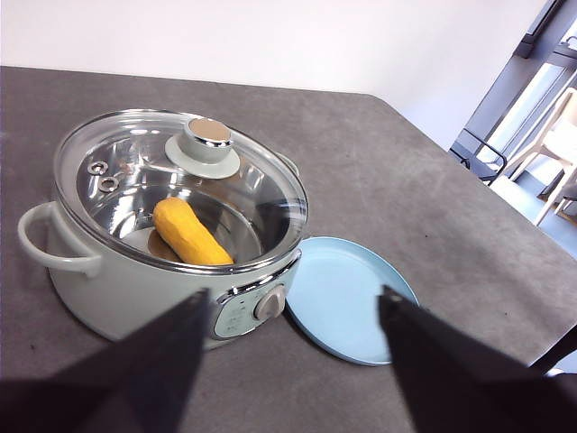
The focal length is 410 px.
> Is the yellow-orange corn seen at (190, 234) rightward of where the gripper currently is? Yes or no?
no
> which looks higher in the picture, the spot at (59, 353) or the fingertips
the fingertips
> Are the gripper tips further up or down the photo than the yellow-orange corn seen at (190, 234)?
down
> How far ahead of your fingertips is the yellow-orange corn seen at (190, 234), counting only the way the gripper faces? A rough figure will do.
10 in
